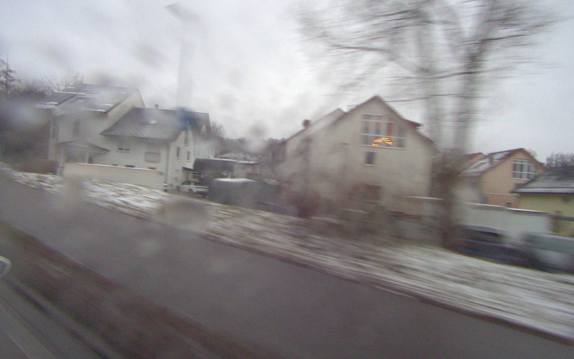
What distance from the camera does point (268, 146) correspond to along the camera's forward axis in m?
11.7

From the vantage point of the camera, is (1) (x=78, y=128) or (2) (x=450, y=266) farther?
(1) (x=78, y=128)

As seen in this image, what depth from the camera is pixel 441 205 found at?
29.7 feet

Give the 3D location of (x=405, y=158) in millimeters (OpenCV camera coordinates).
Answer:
(10501, -2488, 26450)

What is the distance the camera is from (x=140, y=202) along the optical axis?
1036cm

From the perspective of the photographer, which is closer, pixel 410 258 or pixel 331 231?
pixel 410 258

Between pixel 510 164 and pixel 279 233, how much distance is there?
48514 millimetres

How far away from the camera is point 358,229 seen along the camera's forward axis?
6740mm

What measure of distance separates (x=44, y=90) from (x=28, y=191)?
5216 centimetres

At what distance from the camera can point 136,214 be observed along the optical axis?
314 inches

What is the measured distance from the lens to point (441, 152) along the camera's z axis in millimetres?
9122

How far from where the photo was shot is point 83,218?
6851mm

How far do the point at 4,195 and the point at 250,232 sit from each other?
25.7 ft

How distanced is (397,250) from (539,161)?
49982 millimetres

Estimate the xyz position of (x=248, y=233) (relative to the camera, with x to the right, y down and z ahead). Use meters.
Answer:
(-1.01, 1.12, 7.42)

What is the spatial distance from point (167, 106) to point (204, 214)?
3.28 meters

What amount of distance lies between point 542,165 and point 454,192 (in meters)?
46.6

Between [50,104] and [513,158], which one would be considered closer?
[50,104]

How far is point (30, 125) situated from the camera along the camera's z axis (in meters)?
45.3

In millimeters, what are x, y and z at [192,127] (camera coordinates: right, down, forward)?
(-2389, -1454, 7387)

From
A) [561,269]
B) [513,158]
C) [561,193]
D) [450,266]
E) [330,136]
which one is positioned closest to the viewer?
[450,266]

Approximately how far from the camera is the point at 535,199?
108 feet

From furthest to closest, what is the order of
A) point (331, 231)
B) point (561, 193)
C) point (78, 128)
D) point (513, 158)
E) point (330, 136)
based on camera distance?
point (513, 158)
point (78, 128)
point (561, 193)
point (330, 136)
point (331, 231)
